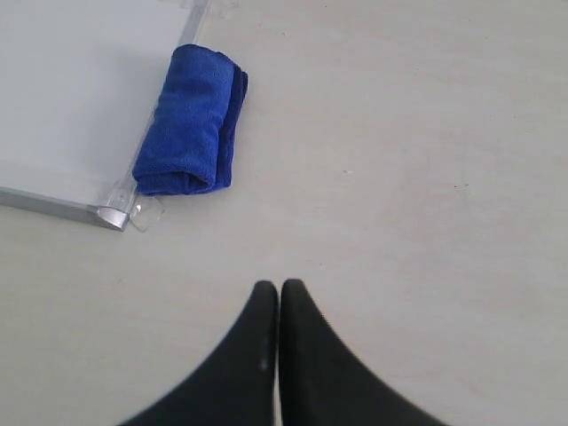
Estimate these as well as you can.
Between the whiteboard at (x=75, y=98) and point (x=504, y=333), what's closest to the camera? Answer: point (x=504, y=333)
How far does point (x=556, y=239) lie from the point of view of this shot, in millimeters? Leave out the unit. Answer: 407
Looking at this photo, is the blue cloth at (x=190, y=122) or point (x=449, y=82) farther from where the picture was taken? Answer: point (x=449, y=82)
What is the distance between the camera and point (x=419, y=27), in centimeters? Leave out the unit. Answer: 51.4
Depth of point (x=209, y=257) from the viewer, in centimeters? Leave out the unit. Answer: 39.2
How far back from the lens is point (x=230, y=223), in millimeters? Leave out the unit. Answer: 406
